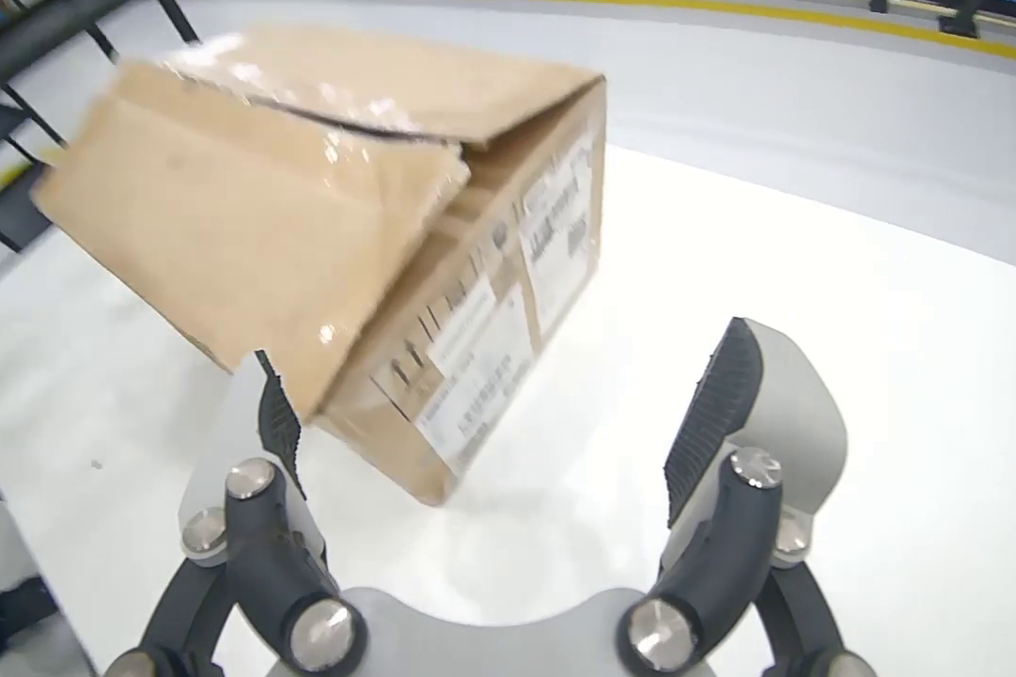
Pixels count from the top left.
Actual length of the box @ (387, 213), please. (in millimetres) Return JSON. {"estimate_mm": 315}
